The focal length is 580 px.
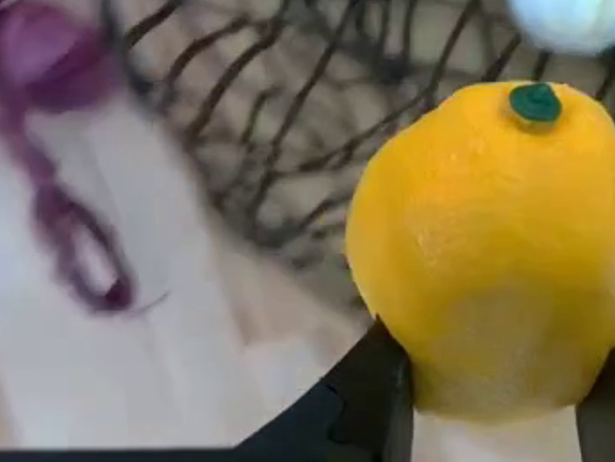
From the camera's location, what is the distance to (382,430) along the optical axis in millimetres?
65

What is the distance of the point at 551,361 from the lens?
3.25 inches

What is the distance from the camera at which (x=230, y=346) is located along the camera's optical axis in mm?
294

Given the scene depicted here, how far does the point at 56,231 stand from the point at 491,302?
20.8cm

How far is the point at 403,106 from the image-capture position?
25.3 cm

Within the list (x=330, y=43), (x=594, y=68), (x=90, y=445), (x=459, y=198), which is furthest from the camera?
(x=90, y=445)

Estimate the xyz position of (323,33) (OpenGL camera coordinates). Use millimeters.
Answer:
(8, 89, -263)

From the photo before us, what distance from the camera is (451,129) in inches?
3.30

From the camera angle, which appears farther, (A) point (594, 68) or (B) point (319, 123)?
(B) point (319, 123)

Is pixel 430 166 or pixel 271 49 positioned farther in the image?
pixel 271 49

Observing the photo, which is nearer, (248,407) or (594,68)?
(594,68)

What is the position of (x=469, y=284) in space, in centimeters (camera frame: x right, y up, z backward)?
(2.3, -0.8, -8.1)

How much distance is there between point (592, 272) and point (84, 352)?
0.958 ft

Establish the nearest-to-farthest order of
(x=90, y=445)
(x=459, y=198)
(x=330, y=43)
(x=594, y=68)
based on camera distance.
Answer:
(x=459, y=198) < (x=594, y=68) < (x=330, y=43) < (x=90, y=445)

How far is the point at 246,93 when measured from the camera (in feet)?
0.915

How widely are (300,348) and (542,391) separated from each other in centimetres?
20.4

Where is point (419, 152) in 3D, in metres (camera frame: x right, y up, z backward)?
(0.017, 0.012, -0.086)

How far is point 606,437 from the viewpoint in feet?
0.247

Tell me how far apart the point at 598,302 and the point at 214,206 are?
22.9cm

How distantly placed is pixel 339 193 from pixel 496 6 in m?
0.107

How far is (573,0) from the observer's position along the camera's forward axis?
182 mm

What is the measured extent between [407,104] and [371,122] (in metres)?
0.018

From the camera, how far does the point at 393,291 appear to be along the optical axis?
89 millimetres
